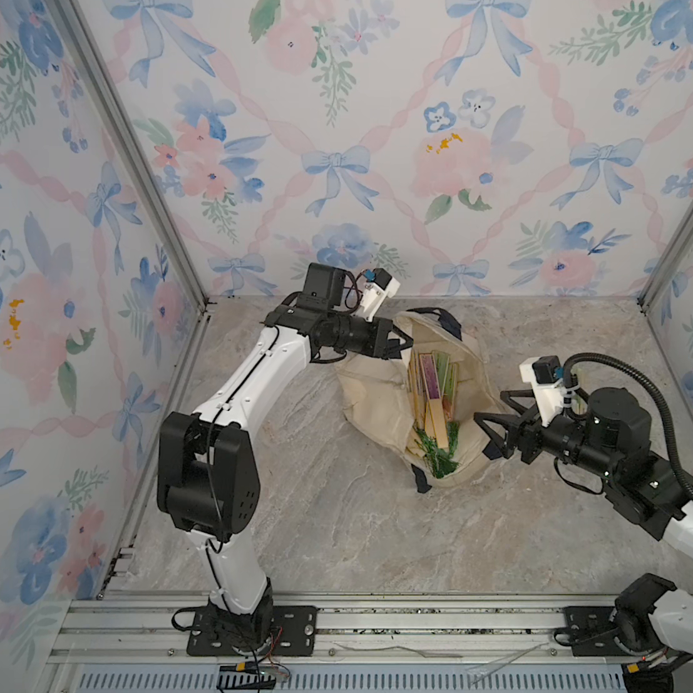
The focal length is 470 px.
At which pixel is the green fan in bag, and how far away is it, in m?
(442, 461), 0.922 m
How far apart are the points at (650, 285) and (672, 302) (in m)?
0.07
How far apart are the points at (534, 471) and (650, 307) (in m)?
0.63
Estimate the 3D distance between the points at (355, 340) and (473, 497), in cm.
40.1
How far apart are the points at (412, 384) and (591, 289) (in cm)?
60.0
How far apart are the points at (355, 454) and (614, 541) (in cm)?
51.2
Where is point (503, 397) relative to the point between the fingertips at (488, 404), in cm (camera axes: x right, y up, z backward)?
2.9, 0.8, -2.3
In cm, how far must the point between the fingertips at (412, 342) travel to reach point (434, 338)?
4.1
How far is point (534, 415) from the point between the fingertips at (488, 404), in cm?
9.3
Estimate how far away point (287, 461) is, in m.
0.95
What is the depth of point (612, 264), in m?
1.19
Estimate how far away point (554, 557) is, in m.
0.84
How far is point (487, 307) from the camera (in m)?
1.23
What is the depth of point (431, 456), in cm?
93.1
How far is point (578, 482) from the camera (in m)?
0.92
